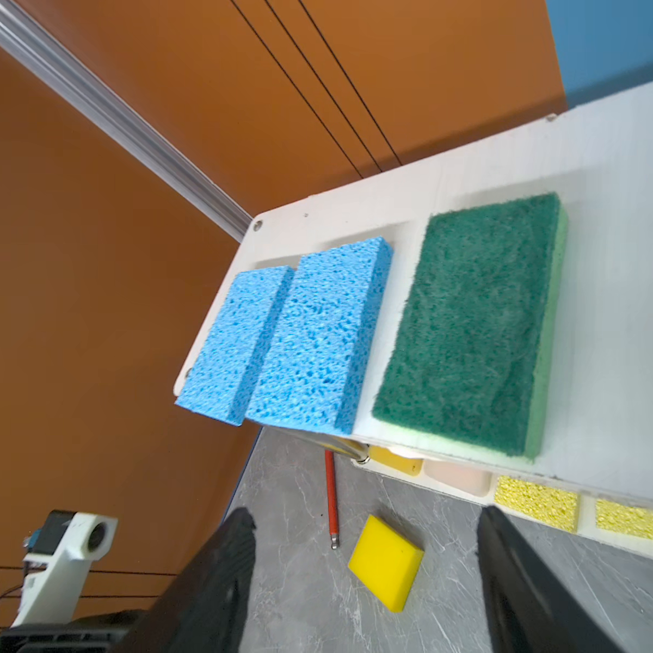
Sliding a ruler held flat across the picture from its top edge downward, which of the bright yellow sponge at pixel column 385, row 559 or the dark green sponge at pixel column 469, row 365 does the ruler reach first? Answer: the dark green sponge
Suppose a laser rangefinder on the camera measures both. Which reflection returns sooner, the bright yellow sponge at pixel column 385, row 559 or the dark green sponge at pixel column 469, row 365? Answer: the dark green sponge
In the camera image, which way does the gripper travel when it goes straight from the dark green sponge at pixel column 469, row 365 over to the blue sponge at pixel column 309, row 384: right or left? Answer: left
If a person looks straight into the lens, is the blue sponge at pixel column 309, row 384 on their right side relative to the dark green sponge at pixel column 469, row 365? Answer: yes
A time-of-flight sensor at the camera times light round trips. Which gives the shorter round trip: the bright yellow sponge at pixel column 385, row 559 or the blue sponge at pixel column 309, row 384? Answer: the blue sponge
